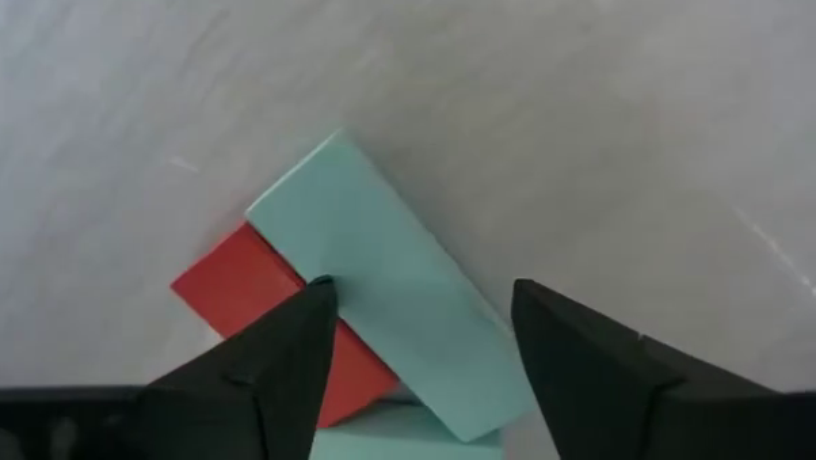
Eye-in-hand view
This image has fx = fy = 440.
Which direction in the picture, right or left, would the red block at (254,297) travel if it were pushed directly toward the gripper? -> Right.
If the red block at (254,297) were shoved sideways into the mint block at (396,297), which side of the red block at (254,297) would take the hit, right or left, as the camera sees it? -> Right.
